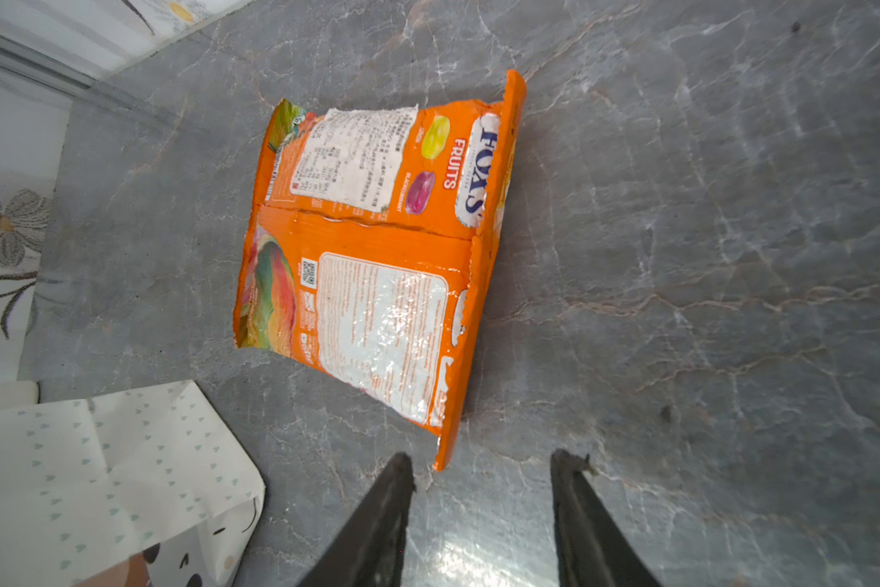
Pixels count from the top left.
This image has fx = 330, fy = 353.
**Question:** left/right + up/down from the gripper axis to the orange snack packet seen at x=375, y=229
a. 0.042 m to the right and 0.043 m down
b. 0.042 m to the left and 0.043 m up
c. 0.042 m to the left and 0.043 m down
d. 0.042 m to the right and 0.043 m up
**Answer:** b.

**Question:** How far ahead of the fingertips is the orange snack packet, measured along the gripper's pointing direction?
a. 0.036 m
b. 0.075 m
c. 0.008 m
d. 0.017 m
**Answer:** b.

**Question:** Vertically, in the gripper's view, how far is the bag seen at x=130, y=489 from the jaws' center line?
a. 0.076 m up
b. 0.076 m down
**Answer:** b.

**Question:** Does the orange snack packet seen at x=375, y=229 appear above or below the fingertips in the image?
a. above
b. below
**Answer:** a.

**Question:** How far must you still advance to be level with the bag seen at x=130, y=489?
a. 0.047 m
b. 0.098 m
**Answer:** a.

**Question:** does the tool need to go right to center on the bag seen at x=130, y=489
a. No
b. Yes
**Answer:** a.

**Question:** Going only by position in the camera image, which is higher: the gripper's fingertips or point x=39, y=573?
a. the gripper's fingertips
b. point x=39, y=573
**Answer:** a.

